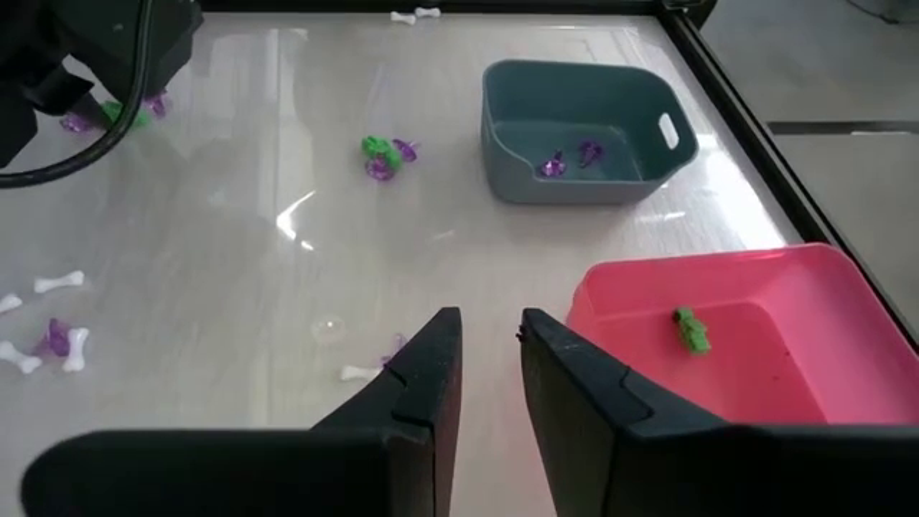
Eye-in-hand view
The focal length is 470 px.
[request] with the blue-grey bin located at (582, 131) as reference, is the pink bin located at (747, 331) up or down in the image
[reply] Down
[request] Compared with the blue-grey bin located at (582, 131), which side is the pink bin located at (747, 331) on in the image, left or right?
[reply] Right
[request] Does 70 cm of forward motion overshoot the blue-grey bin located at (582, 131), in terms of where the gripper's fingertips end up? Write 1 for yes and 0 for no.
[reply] 1
